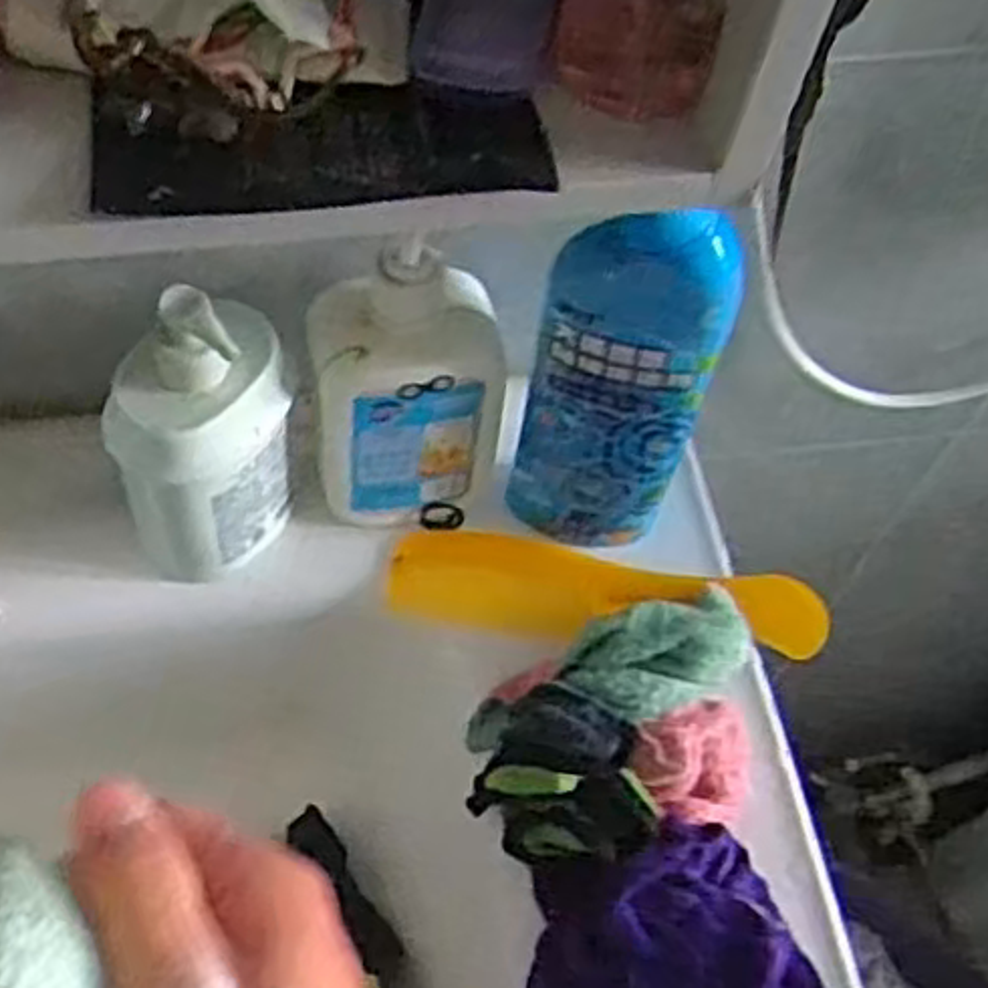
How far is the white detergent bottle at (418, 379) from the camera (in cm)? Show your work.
Opposite edges: (405, 234), (405, 521)
True span ≈ 13.1 cm
Span in pixels = 521 - 234 = 287 px
Focal length ≈ 1240 px
Depth = focal length * true span / span in pixels = 1240 * 13.1 / 287 = 56.6 cm
